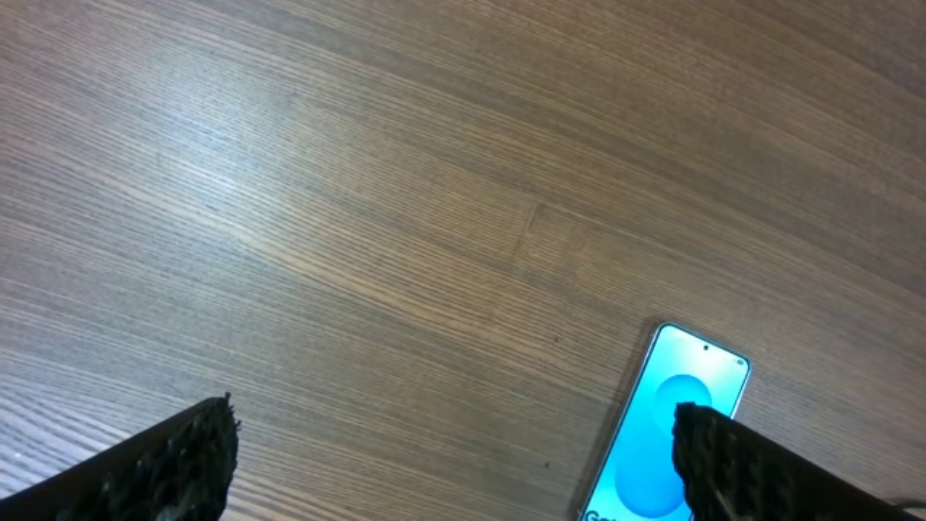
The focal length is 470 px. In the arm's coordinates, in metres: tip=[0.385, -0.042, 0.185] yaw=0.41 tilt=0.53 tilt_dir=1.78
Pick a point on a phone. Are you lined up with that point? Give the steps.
Phone: at (692, 371)
Going straight down, the gripper lands at: (425, 334)
Offset right in the picture ≈ 0.174 m
Offset up in the picture ≈ -0.023 m
Picture right, in the arm's axes = (cos(yaw), sin(yaw)) = (cos(0.41), sin(0.41)) = (0.917, 0.399)
Picture up, in the arm's axes = (-sin(yaw), cos(yaw)) = (-0.399, 0.917)
Move = offset right · picture right + offset up · picture up = 0.174 · (0.917, 0.399) + (-0.023) · (-0.399, 0.917) = (0.169, 0.048) m
Goal = tip + move = (0.385, -0.042) + (0.169, 0.048) = (0.554, 0.006) m
Distance to move = √(0.169² + 0.048²) = 0.176 m
Lined up (within 0.02 m)? 0.176 ≥ 0.02, so no
